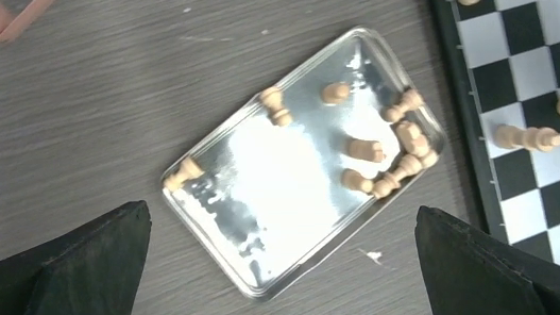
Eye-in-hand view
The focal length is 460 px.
Query: vector from the fingertips to the toppled pawn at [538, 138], camera axes (x right, y up, z forward), in centimetres?
Result: (17.3, 3.0, 16.3)
Query: Using camera axes x right, y up, z forward, what displacement in centimetres would take the gripper's fingertips to the dozen pale beige wooden chessmen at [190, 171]?
Result: (-6.3, 0.8, 16.2)
